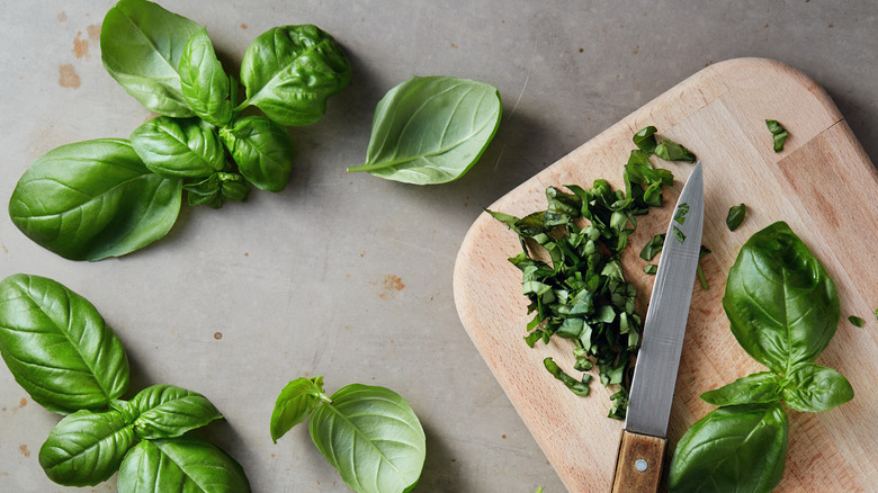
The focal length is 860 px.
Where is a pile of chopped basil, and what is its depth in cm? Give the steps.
Pixel: (590, 269)
Edge pixels: (572, 391), (635, 134)
Size in the image = √((635 − 572)² + (391 − 134)²) = 265 px
Actual size ≈ 10.5 cm
Depth = focal length × actual size ÷ size in the image = 860 × 10.5 ÷ 265 = 34.1 cm
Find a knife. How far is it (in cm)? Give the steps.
Pixel: (662, 346)
Edge pixels: (633, 490), (700, 161)
Size in the image = √((700 − 633)² + (490 − 161)²) = 336 px
Actual size ≈ 13.1 cm
Depth = focal length × actual size ÷ size in the image = 860 × 13.1 ÷ 336 = 33.5 cm
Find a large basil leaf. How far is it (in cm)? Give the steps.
Pixel: (95, 202)
Edge pixels: (9, 199), (180, 202)
Size in the image = √((180 − 9)² + (202 − 199)²) = 171 px
Actual size ≈ 7.2 cm
Depth = focal length × actual size ÷ size in the image = 860 × 7.2 ÷ 171 = 36.2 cm
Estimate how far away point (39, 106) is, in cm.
38.4
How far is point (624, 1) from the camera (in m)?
0.370
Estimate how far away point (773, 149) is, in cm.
34.4
